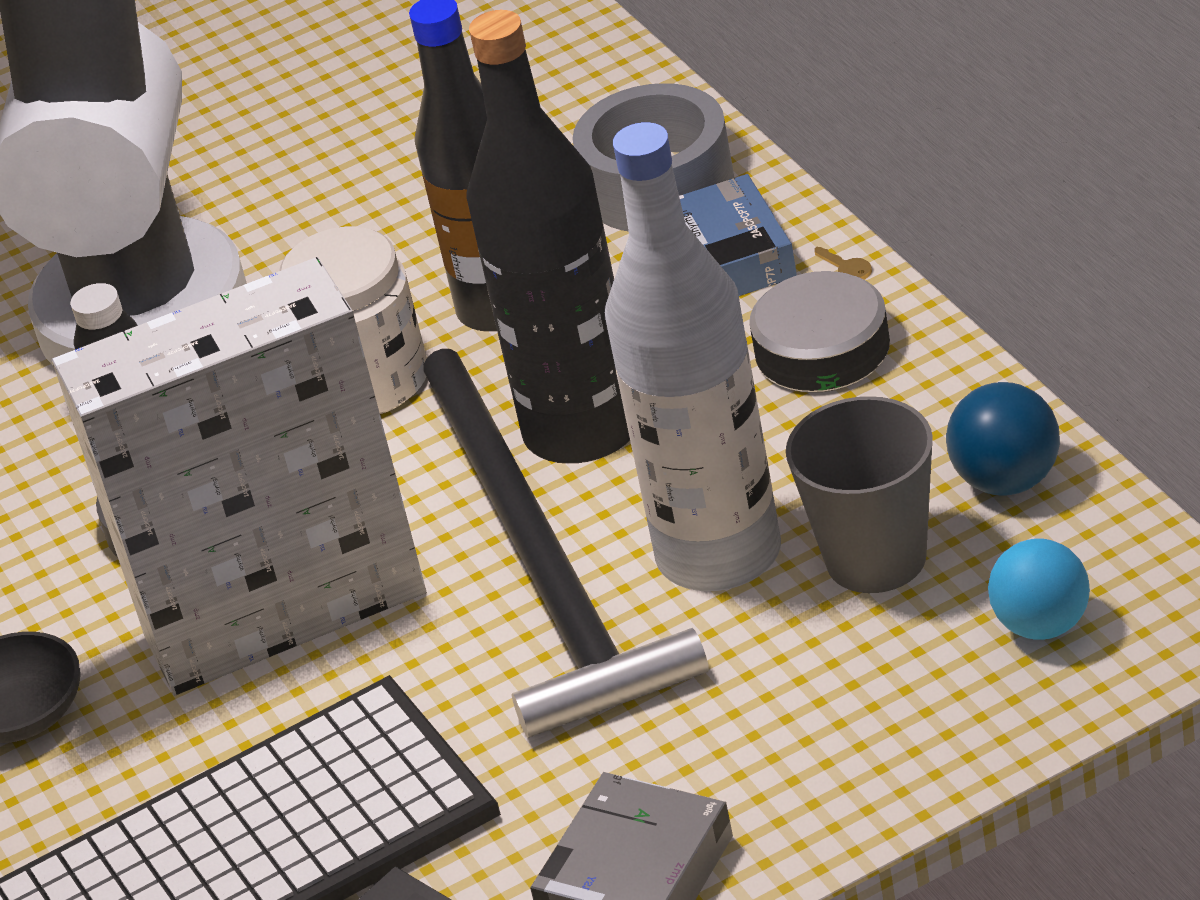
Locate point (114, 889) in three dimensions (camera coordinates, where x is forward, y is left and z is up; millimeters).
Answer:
(1984, 267, -242)

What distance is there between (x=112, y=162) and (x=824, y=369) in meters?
0.462

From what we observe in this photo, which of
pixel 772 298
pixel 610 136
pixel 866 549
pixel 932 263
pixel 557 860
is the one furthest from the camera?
pixel 932 263

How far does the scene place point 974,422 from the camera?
2.098m

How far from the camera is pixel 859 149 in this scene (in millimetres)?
3832

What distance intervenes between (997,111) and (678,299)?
75.41 inches

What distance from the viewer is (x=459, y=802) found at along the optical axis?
199.3 cm

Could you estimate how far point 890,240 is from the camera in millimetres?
3704

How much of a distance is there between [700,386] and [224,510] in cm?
28.2

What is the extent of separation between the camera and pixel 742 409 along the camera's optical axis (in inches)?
80.47

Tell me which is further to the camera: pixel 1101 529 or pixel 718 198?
pixel 718 198

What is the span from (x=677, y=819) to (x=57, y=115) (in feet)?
2.054

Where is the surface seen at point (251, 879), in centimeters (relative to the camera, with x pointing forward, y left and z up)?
(197.3, 19.1, -23.5)

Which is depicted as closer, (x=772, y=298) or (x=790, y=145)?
(x=772, y=298)

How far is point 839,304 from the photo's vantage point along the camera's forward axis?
2241 millimetres

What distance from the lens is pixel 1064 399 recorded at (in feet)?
11.392

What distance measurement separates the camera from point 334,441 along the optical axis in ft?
6.758
